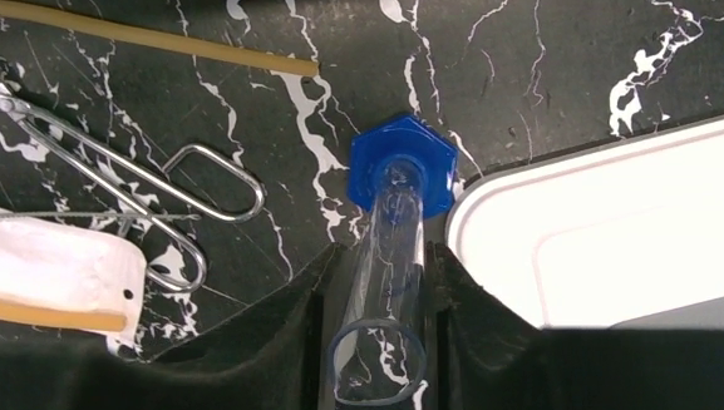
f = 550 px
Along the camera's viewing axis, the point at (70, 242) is 0.281m out.
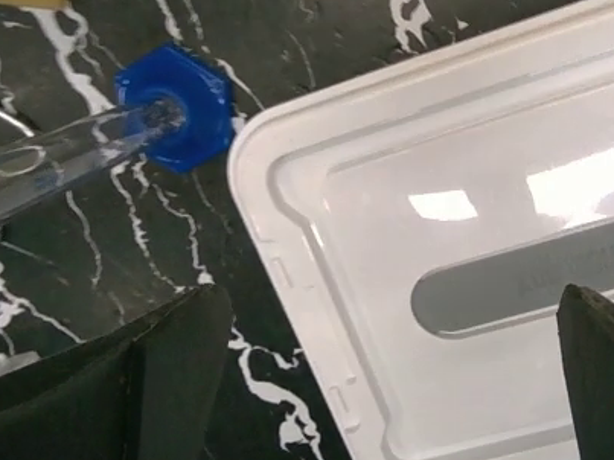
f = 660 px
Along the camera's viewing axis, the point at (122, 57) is 0.311m out.
